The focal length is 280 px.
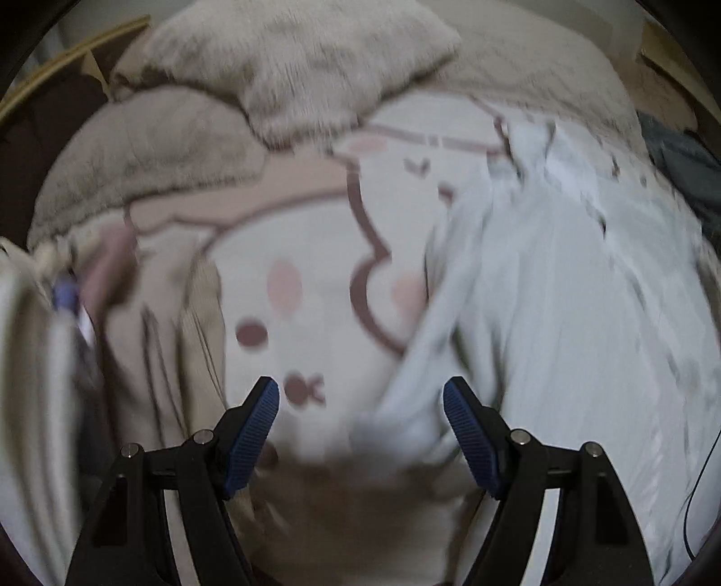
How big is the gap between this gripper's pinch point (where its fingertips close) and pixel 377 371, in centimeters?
4.1

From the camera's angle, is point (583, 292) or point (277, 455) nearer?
point (277, 455)

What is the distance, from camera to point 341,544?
0.122 meters

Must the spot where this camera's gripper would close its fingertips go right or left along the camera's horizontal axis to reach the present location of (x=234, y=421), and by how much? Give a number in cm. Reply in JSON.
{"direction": "left", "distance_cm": 4.0}

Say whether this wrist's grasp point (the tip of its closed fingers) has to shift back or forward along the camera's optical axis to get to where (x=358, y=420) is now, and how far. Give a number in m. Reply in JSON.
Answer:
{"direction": "forward", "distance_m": 0.027}

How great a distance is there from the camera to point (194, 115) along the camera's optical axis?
0.209m

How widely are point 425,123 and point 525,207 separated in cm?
16.3

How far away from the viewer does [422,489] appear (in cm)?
13.6

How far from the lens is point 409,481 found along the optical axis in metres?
0.139

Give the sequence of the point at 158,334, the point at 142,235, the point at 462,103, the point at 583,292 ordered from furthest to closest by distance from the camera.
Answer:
the point at 462,103 → the point at 142,235 → the point at 583,292 → the point at 158,334

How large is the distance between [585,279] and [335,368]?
0.227 m

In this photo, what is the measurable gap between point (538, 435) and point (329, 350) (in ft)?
0.507

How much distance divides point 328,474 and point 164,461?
10.8 cm

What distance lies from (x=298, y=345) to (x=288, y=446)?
0.217ft

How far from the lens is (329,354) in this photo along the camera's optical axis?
17.5cm

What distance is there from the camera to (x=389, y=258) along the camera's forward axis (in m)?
0.203

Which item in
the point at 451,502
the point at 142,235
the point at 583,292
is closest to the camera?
the point at 451,502

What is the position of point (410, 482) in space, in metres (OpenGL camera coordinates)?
(0.031, -0.103, -0.139)

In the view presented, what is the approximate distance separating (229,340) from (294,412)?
0.069 meters

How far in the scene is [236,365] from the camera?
0.173m

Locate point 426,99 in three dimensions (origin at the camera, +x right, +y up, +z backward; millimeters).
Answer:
(100, 300, -306)

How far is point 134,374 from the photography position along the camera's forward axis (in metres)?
0.093

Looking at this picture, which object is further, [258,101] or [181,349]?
[258,101]

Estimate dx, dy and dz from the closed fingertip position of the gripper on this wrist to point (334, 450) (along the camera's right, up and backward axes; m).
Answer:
(-0.013, -0.050, -0.019)

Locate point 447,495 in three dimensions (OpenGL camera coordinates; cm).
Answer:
(5.4, -11.3, -13.3)

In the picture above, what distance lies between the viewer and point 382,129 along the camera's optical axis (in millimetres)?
275

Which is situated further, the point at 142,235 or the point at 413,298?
the point at 142,235
